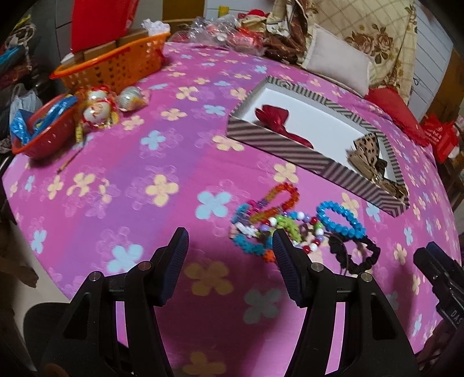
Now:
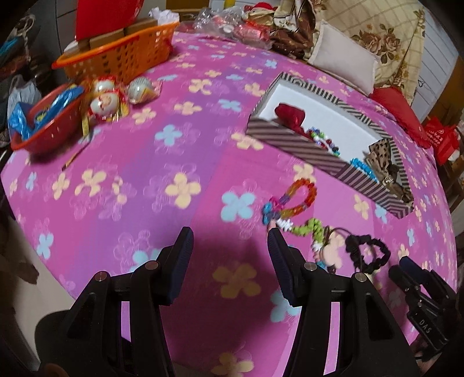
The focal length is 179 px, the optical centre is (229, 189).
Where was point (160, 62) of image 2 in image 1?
[152, 71]
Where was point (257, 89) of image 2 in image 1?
[243, 94]
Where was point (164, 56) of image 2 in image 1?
[156, 66]
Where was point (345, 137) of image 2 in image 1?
[332, 135]
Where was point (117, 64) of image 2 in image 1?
[110, 74]
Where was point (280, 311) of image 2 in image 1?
[255, 312]
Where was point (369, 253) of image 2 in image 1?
[358, 253]
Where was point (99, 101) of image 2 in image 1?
[92, 110]
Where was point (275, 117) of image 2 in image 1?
[256, 117]
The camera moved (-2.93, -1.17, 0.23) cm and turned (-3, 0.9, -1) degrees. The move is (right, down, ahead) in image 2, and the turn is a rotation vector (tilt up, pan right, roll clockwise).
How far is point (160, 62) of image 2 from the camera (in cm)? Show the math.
Match in image 1: (152, 71)
Lens distortion: too large to triangulate
Depth by eye ~ 36.5 cm
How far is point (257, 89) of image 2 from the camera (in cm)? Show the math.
Match in image 1: (243, 94)
Lens distortion: too large to triangulate
Depth by eye ~ 33.0 cm
